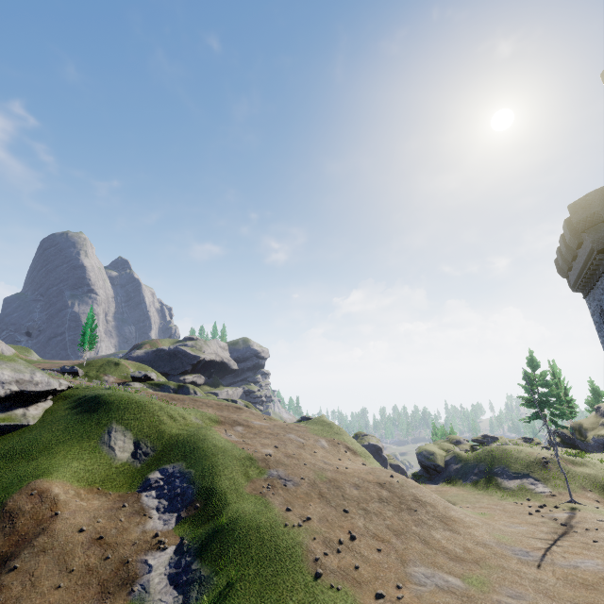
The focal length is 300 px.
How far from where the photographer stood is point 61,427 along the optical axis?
23188 millimetres

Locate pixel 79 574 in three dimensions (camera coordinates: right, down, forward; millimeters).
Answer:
(-9533, 11678, 12953)

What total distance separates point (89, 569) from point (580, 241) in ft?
103

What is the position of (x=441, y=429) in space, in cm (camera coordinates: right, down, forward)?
(3088, 2837, 6700)

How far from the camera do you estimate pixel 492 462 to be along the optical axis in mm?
27734

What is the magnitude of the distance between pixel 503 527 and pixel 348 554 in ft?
33.9

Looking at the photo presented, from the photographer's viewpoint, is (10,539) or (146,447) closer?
(10,539)

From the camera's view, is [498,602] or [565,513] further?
[565,513]

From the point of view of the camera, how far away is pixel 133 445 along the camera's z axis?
2291 centimetres

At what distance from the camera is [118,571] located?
43.4ft

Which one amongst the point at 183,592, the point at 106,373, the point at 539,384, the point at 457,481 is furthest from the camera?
the point at 106,373

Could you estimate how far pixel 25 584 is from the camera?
12.1 metres

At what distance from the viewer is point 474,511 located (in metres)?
20.3

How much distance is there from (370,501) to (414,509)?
237 cm

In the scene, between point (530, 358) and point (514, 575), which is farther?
point (530, 358)

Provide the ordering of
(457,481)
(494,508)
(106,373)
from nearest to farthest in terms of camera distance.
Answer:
(494,508), (457,481), (106,373)

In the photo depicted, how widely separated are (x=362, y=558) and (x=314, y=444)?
43.4 feet

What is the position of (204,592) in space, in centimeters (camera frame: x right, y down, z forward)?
(-378, 1122, 1167)

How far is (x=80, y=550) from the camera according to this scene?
13930mm

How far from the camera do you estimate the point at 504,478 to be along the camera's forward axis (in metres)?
25.2

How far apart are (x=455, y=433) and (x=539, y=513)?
5376 cm

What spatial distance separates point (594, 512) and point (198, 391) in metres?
46.3

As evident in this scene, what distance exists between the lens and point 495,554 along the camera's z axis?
44.2 ft
